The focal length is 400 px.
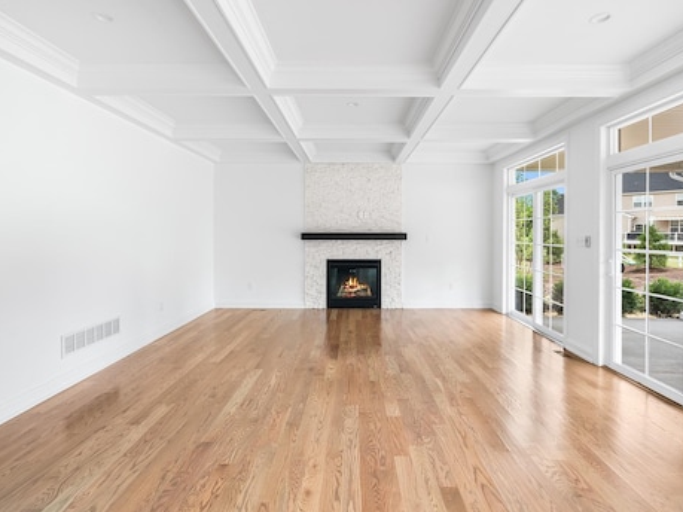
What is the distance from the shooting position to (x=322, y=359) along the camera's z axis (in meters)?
4.16

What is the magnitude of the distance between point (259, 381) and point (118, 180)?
98.5 inches

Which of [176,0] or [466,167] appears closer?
[176,0]

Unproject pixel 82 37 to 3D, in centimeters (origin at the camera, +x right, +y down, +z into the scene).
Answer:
(-179, -151, 276)

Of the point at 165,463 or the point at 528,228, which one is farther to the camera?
the point at 528,228

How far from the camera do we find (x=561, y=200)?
15.6 feet

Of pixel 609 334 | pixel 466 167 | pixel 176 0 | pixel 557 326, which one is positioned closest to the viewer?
pixel 176 0

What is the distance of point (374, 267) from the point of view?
22.7ft

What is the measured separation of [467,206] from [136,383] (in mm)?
5408

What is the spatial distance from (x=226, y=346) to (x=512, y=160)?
15.5 ft

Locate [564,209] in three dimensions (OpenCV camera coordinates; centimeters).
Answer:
(258, -55, 453)

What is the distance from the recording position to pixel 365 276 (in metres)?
7.00

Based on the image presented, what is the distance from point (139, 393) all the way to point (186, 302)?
266 cm

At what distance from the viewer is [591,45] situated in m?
2.73

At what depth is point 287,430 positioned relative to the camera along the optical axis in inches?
105

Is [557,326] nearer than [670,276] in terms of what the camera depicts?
No

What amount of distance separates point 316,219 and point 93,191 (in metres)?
3.61

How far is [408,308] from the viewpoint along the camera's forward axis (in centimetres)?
689

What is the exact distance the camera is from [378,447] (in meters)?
2.45

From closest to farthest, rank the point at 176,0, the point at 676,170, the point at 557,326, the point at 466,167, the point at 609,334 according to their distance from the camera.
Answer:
the point at 176,0 < the point at 676,170 < the point at 609,334 < the point at 557,326 < the point at 466,167

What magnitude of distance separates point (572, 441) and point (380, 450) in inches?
47.1

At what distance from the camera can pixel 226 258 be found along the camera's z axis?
6.93 meters

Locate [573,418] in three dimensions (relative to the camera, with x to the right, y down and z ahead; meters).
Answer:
(1.61, 1.12, 2.79)
